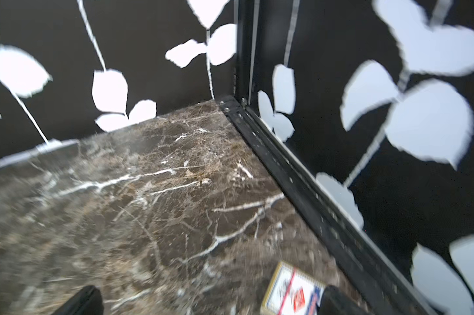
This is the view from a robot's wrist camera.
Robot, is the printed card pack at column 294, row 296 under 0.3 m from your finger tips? yep
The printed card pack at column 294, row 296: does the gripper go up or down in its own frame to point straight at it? down
